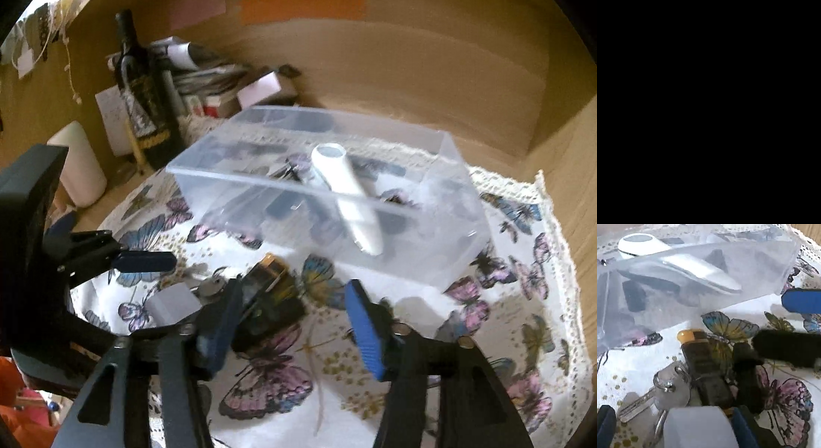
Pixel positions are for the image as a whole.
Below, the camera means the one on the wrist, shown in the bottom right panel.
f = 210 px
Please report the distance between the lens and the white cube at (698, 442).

around 88 mm

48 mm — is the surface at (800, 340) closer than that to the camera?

no

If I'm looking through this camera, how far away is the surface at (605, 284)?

around 108 mm

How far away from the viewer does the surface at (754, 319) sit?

around 209 mm

